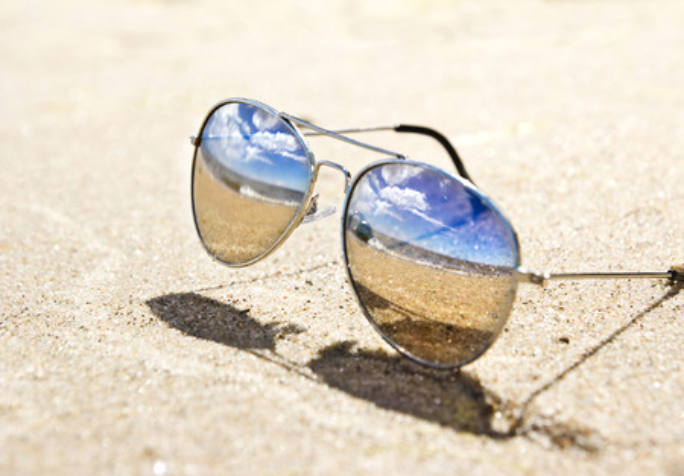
From the lens, the sunglasses lens seen at (429, 262) is about 26.4 centimeters away.
From the viewpoint of this photo, point (681, 174) is 37.6 centimeters away.
The depth of point (374, 178) is 26.6 centimeters.
The camera is separated from point (60, 406) by 23.4 centimeters.
From the lens, point (566, 361) is about 25.2 centimeters away.
From point (60, 406) to the sunglasses lens seen at (429, 262) it is 9.8 centimeters.
